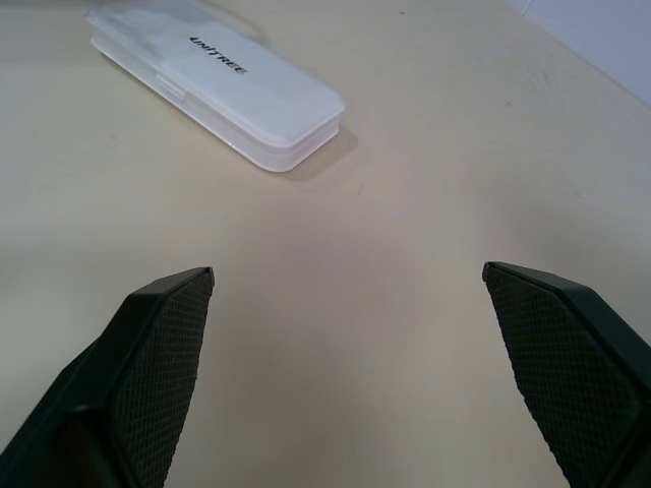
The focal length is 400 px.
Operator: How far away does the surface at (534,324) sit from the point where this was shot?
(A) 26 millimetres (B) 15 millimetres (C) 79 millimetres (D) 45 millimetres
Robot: C
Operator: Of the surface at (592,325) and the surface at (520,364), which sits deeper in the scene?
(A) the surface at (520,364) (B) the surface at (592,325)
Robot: A
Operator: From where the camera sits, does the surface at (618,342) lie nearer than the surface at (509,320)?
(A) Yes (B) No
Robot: A
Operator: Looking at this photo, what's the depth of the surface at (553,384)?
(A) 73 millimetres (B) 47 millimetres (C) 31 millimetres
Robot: A
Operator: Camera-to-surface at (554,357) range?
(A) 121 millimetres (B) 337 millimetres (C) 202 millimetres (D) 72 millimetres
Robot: D
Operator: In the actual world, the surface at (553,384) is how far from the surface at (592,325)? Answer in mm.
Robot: 15 millimetres
